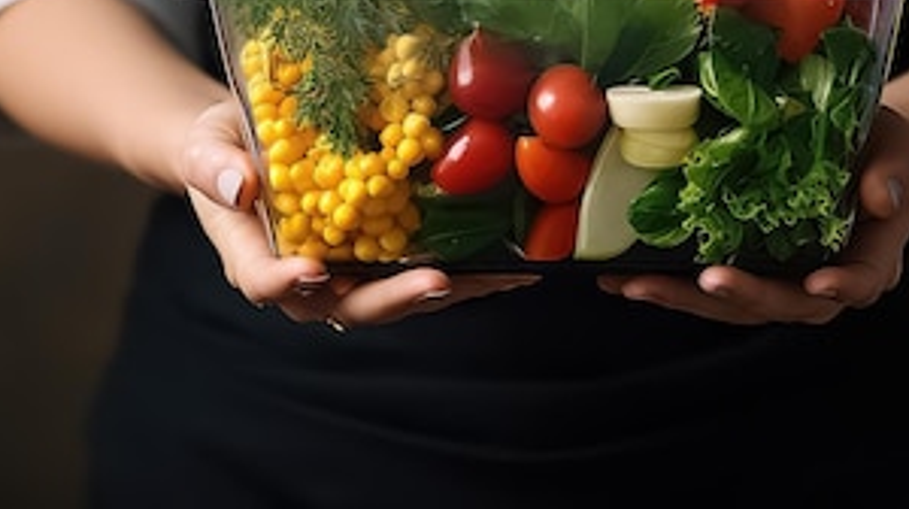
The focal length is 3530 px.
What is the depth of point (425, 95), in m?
1.156
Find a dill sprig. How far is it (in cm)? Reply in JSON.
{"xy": [319, 16], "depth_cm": 115.6}
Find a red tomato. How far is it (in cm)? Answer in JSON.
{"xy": [801, 7], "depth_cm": 115.4}
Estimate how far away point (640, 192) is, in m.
1.164
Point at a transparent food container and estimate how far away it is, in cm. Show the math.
Pixel: (562, 113)
Edges: (246, 113), (871, 113)
Apparent size = 871 - 246 = 625 px
Real size: about 20.5 cm
Distance = focal length * real size / apparent size = 3530 * 20.5 / 625 = 115.8 cm
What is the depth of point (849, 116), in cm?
118.2
